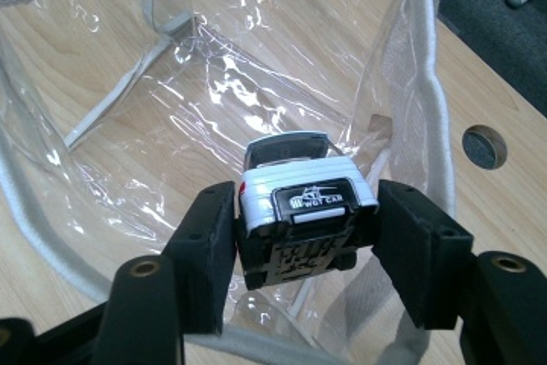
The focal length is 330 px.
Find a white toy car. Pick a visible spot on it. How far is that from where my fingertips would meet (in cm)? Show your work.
Where the fingertips would meet: at (305, 201), depth: about 11.2 cm
White toy car: at (307, 199), depth: about 9.0 cm
Forward = object depth - fingertip depth = 9.0 - 11.2 = -2.2 cm
Right of the fingertips: about -0.1 cm
Down from the fingertips: about -0.2 cm
Total distance = sqrt(forward^2 + right^2 + down^2) = sqrt((-2.2)^2 + (-0.1)^2 + (-0.2)^2) = 2.2 cm
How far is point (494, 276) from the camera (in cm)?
6.1
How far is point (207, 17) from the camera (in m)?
0.339
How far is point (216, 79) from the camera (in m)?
0.320
